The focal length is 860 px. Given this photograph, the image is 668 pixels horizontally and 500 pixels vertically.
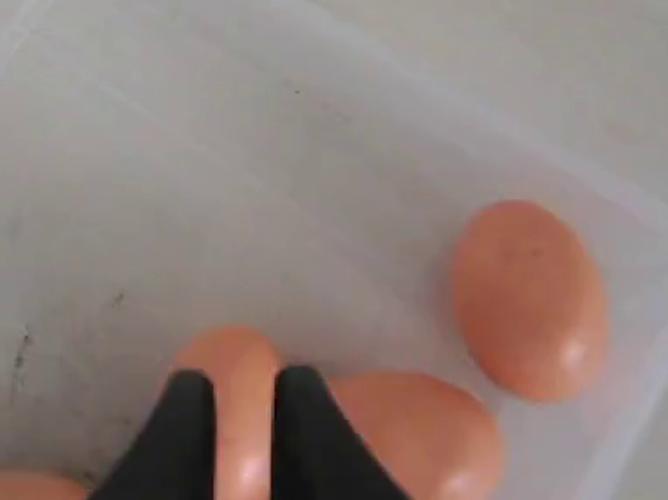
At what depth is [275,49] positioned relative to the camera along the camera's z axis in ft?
1.023

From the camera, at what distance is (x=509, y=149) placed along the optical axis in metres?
0.305

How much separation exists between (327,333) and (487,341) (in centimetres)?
6.0

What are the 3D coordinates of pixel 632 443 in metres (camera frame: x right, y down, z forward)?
(0.092, 0.060, 0.286)

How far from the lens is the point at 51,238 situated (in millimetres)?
297

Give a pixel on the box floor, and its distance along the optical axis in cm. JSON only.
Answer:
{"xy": [97, 201], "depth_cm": 30.0}

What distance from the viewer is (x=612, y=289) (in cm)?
29.5

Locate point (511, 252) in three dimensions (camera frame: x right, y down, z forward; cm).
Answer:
(5.1, 0.1, 25.7)

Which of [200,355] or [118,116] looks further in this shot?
[118,116]

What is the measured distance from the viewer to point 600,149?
30.5cm

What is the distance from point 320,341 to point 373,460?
0.195 m

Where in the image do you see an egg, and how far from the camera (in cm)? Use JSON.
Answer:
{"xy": [240, 352], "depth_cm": 25.2}

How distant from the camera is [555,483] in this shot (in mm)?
283

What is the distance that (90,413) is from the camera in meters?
0.284

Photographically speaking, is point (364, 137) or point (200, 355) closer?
point (200, 355)

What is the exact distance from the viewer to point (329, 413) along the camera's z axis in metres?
0.105

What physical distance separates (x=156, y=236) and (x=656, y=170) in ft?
0.563

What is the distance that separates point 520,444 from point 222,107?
15.1 cm
